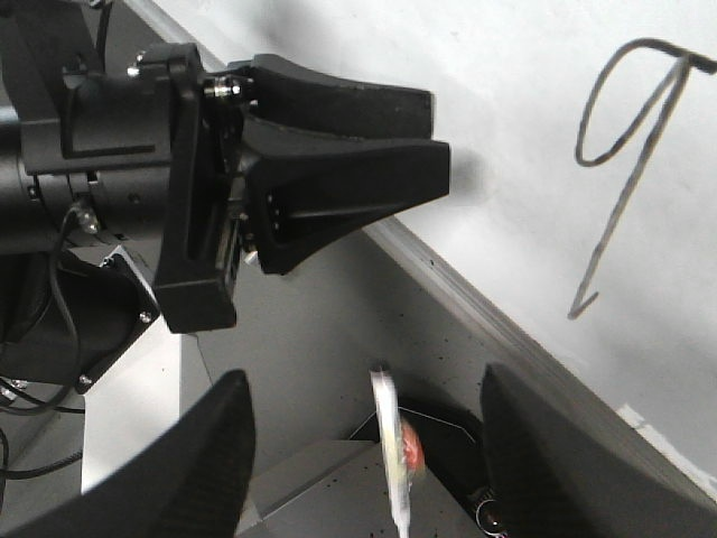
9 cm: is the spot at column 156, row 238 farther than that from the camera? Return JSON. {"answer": true}
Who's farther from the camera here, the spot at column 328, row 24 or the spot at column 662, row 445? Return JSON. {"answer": "spot at column 328, row 24"}
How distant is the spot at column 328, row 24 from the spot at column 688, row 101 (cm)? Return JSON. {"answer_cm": 16.6}
